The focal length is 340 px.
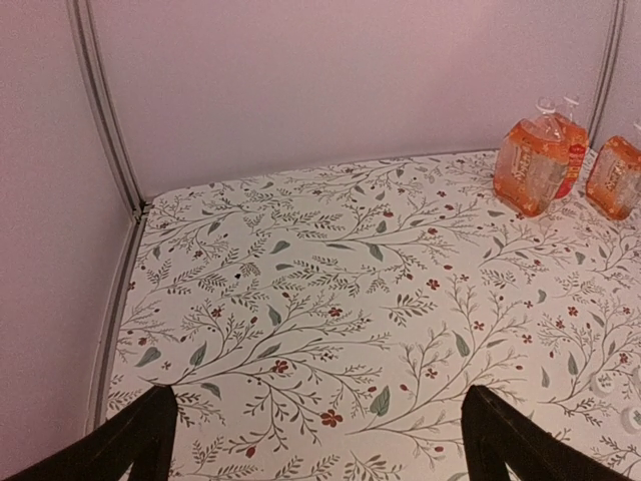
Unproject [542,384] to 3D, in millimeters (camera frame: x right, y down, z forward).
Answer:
(237, 156, 283)

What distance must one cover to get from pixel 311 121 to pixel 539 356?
20.41 inches

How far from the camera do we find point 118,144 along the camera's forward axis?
524mm

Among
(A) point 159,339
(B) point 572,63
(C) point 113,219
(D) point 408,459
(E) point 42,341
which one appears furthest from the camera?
(B) point 572,63

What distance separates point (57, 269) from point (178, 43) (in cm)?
38.3

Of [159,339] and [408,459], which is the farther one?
[159,339]

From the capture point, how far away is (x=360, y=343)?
347 mm

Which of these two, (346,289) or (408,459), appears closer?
(408,459)

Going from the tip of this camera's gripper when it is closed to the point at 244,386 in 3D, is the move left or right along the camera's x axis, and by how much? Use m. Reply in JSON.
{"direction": "left", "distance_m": 0.072}

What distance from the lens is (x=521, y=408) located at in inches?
10.56

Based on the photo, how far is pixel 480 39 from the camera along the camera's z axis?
55.1cm

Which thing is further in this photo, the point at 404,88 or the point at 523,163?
the point at 404,88

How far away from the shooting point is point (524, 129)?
0.44m

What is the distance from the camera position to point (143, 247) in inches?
18.87

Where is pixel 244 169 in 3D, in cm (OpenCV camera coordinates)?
(-13.7, -12.6, 63.1)

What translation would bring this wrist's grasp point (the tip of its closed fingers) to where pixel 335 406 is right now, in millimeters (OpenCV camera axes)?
(16, 108, 200)

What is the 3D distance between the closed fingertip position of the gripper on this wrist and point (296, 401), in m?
0.23

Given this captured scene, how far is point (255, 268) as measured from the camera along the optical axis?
0.44 meters

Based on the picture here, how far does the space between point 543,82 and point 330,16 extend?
54.0 centimetres

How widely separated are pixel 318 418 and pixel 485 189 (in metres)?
0.48

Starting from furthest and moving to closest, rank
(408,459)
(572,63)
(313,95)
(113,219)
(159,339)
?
(572,63) > (313,95) > (113,219) > (159,339) > (408,459)

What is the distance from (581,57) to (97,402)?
1.16m

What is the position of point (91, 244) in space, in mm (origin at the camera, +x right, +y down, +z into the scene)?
(-328, 11, 423)

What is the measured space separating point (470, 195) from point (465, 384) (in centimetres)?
35.2

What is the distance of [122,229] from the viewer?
0.54m

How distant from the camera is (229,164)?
0.62m

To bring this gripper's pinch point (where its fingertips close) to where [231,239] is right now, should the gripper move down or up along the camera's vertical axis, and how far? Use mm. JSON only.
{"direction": "up", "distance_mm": 46}
